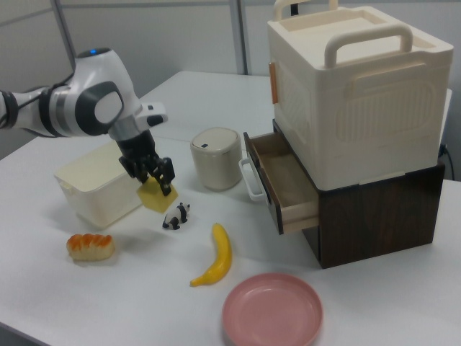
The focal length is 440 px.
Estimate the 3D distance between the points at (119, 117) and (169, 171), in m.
0.168
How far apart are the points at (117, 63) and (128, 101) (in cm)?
7.7
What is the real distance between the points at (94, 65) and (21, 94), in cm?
14.2
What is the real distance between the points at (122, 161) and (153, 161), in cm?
10.1
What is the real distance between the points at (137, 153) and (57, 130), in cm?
17.5
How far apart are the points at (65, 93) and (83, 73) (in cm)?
4.8
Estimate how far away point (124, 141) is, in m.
0.915
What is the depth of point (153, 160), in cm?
94.5
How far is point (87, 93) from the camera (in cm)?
76.9
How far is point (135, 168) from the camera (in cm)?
98.4
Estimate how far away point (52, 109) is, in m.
0.782
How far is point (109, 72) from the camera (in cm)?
81.5
